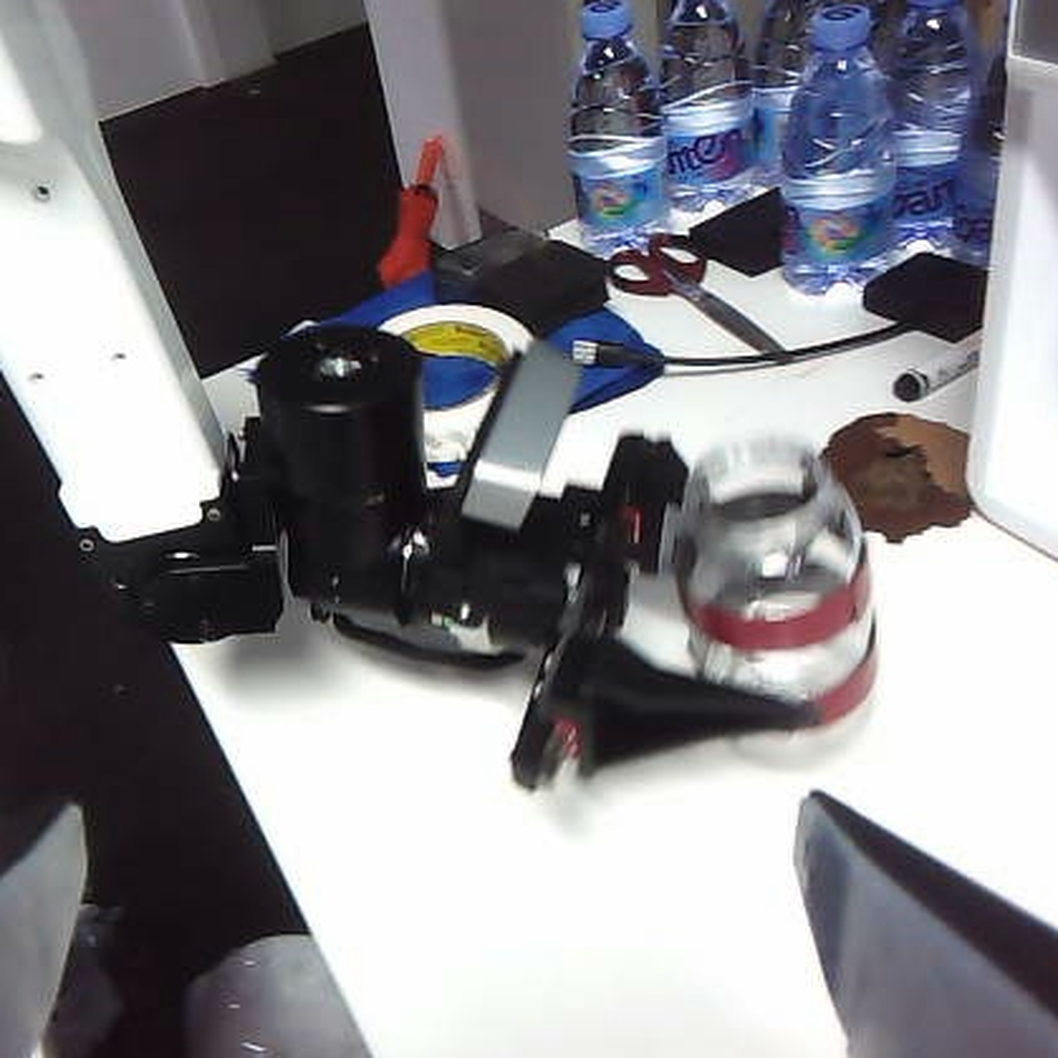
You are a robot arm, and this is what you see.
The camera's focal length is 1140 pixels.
length the bottle at 837,142 please
16.1 centimeters
Jaw opening for the bottle at 837,142?
6.2 centimeters
Find the distance between the bottle at 837,142 and the camera.
68.7 centimeters
